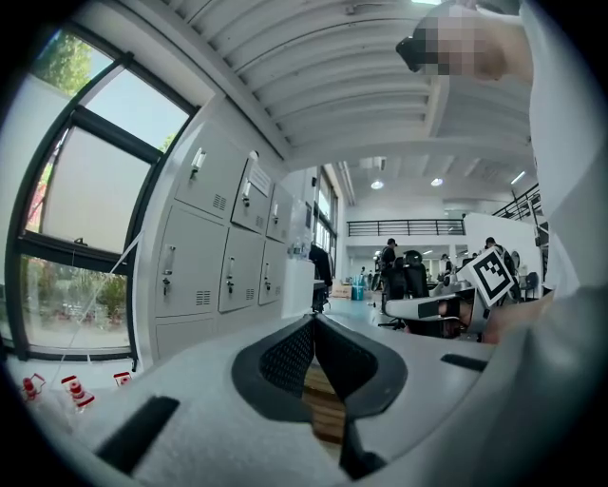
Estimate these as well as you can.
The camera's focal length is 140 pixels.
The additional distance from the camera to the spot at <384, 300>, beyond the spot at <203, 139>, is 1.48m.
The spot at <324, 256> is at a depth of 2.93m.
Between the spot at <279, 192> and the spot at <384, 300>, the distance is 2.10m.
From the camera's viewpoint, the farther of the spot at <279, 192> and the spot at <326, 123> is the spot at <326, 123>.
